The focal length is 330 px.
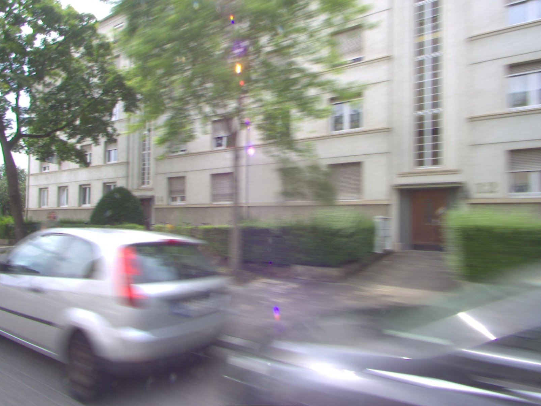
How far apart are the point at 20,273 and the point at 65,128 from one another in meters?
15.7

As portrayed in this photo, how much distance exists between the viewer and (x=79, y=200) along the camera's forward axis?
2598 centimetres

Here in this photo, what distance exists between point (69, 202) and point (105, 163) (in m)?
5.41

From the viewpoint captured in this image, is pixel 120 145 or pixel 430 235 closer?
pixel 430 235

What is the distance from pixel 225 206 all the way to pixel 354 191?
7.23 meters

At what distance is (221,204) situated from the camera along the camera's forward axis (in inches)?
735

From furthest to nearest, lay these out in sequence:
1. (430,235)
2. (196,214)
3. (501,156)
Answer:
(196,214) > (430,235) > (501,156)

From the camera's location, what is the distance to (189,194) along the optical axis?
65.7 feet

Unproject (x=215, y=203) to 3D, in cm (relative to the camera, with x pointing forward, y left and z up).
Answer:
(1918, 322, -5)

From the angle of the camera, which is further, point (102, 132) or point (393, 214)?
point (102, 132)

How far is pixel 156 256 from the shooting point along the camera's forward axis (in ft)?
14.0

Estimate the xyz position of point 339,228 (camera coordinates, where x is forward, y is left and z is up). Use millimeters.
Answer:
(8019, -1643, -589)

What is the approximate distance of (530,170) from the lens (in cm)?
1214

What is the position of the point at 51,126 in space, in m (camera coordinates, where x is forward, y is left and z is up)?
(16.00, 10.74, 3.62)

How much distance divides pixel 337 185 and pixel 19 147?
17595mm

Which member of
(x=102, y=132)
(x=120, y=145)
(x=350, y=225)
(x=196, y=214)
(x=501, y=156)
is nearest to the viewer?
(x=350, y=225)

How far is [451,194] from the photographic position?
13380 millimetres

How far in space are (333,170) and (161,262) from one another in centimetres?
1251

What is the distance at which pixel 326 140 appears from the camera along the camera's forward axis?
15.8m

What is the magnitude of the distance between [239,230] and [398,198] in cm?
849

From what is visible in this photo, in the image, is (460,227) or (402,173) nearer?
(460,227)

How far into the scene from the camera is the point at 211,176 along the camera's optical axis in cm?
1930

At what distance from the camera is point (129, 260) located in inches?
119
